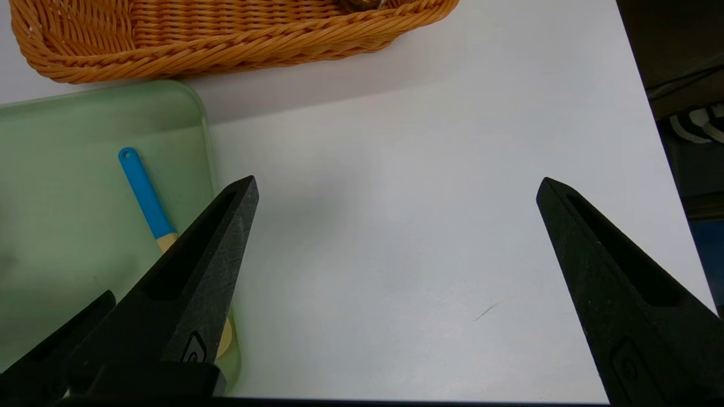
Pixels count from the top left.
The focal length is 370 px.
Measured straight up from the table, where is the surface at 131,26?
It's 1.6 centimeters up.
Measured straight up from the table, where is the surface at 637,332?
It's 24.3 centimeters up.
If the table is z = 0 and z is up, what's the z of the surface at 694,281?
It's 0.0 centimeters up.
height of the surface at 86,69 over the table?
Its height is 8.6 centimeters.
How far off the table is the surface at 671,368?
It's 25.1 centimeters up.
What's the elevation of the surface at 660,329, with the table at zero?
Its height is 24.8 centimeters.
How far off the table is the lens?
It's 31.3 centimeters up.
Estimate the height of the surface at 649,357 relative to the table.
It's 24.6 centimeters up.
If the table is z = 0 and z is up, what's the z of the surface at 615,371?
It's 23.4 centimeters up.
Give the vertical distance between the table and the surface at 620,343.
It's 23.7 centimeters up.
